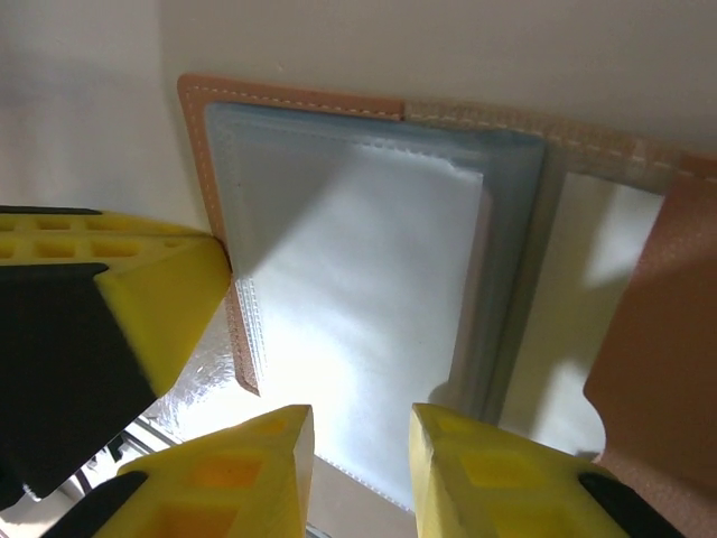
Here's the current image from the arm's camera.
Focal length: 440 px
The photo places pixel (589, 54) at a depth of 6.2cm.
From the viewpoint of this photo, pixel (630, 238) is 6.9cm away.
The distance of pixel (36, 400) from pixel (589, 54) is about 12.0cm.
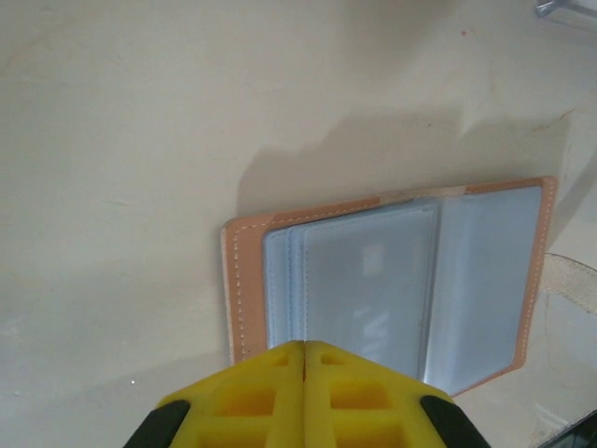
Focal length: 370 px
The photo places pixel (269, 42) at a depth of 10.3cm.
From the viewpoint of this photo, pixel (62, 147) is 8.5cm away.
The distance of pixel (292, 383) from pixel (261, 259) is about 4.8cm.
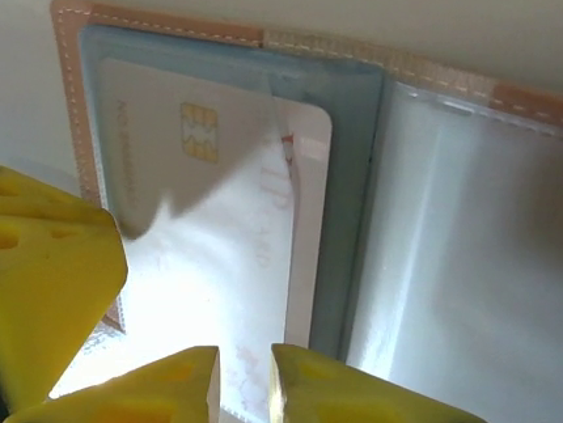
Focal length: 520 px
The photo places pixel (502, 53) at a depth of 7.9cm.
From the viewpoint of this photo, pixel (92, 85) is 11.7cm away.
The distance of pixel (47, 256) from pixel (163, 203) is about 3.0cm.
